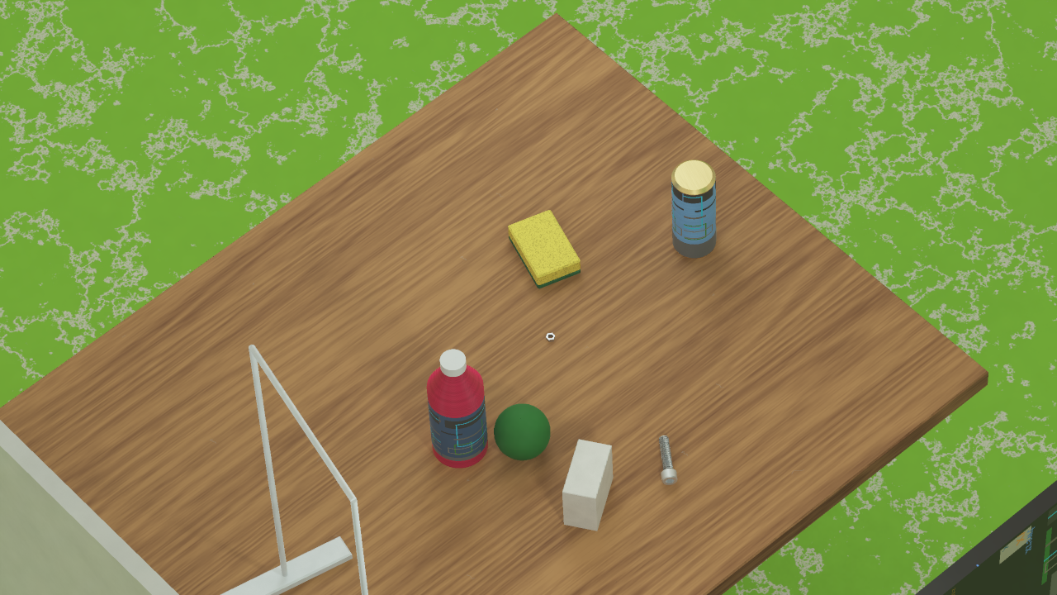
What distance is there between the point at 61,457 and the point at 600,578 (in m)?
0.662

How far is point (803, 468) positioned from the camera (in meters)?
5.310

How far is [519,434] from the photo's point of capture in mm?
5281

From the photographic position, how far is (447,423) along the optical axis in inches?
206.95

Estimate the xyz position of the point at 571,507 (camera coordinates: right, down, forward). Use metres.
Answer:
(0.049, 0.243, 5.241)

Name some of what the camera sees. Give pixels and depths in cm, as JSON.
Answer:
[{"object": "can", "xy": [694, 209], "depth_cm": 541.5}, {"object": "ball", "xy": [522, 431], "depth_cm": 528.1}]

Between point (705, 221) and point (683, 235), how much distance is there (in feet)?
0.125

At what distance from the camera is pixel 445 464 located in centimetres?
533.0

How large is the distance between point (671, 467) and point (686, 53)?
4.729 feet

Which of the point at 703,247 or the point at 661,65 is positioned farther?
the point at 661,65

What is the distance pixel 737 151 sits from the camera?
6.518 m

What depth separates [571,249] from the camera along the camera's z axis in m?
5.481

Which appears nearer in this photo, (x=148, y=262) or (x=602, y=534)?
(x=602, y=534)

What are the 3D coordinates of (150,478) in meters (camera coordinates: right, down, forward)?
(-0.444, 0.213, 5.334)

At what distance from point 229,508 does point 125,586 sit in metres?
0.686

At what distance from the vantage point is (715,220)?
5.465 metres

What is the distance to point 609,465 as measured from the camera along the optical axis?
17.288ft

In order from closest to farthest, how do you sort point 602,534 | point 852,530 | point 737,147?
point 602,534
point 852,530
point 737,147
